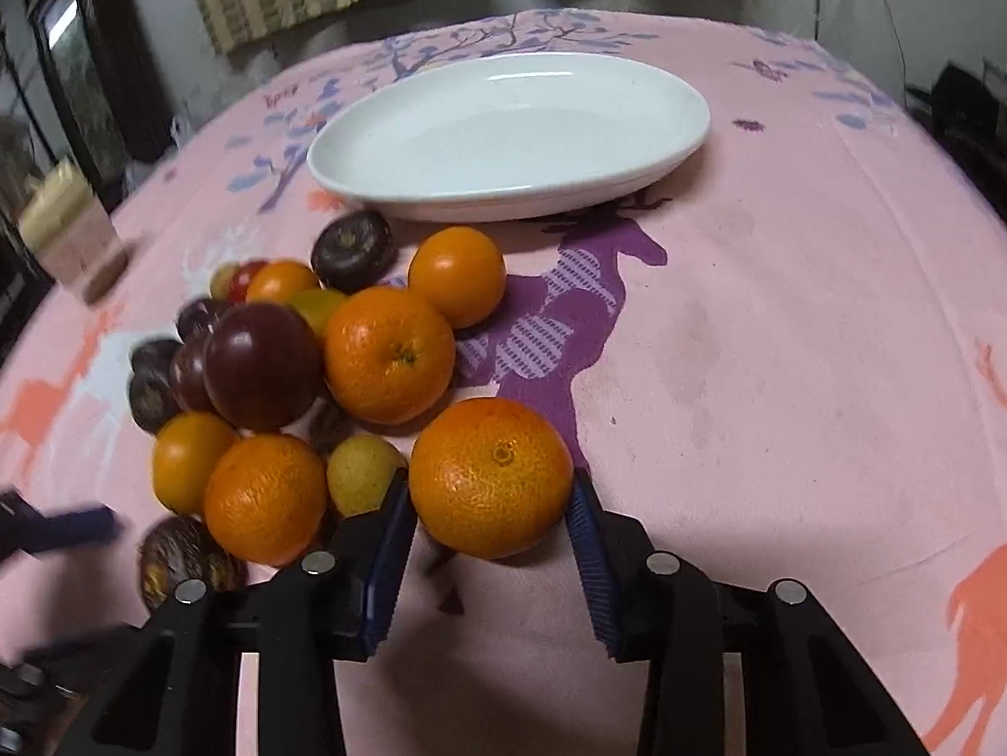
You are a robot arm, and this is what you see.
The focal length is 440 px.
If the lone orange at 492,479 were knocked directly away from the dark wrinkled fruit at 185,562, would it slide toward the left or right edge of the picture?
=> Right.
Seen from the camera, in which direction would pushing the lone orange at 492,479 sideways first bring it nearer to the dark wrinkled fruit at 185,562: left or right?
=> Left.
